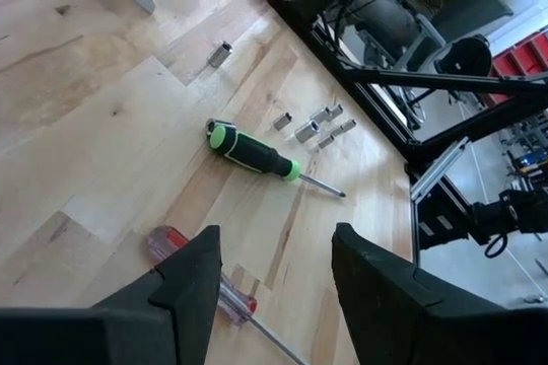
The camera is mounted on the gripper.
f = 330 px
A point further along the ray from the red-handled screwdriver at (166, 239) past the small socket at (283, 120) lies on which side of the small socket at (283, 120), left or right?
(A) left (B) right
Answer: B
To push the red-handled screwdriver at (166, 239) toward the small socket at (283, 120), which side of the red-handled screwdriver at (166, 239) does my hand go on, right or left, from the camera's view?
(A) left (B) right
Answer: A
